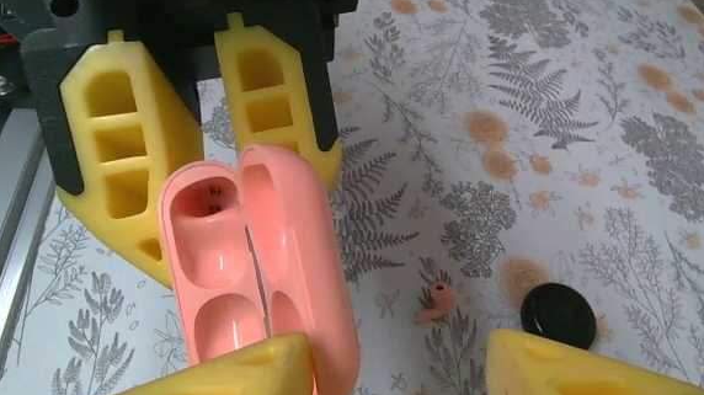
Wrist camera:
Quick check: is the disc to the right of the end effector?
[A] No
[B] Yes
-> [B] Yes
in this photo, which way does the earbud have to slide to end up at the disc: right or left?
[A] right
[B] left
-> [A] right
